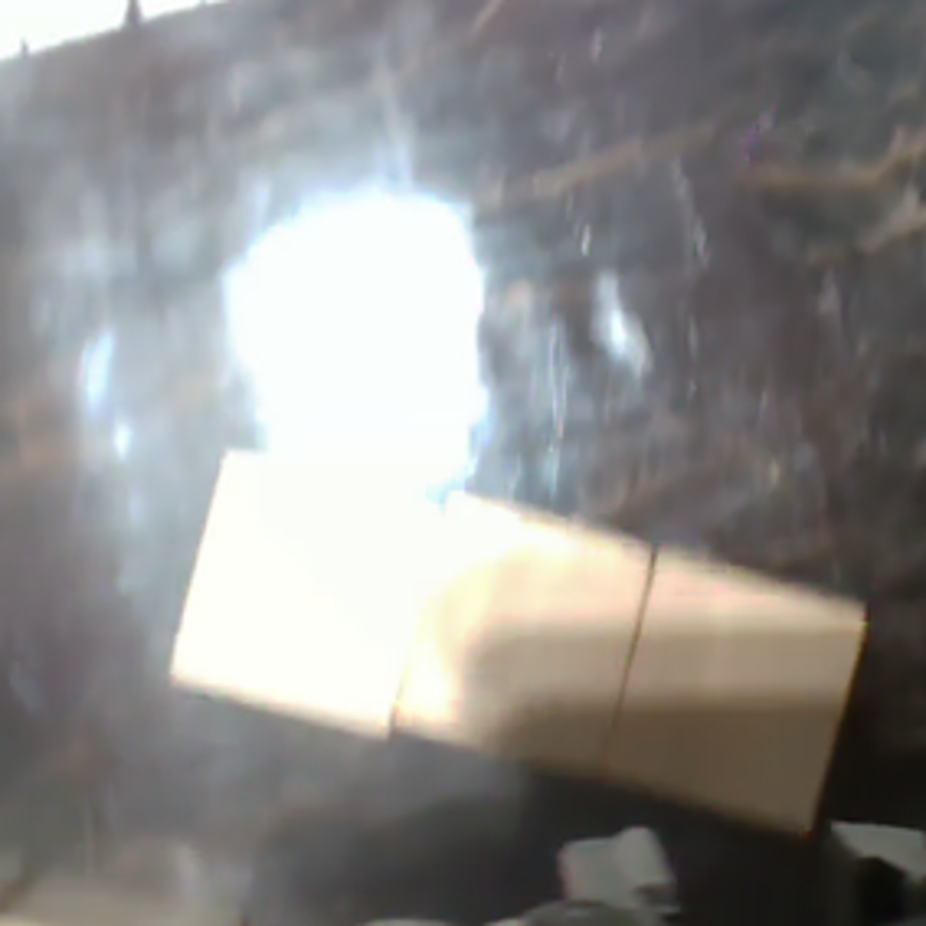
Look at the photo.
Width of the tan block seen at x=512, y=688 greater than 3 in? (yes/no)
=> no
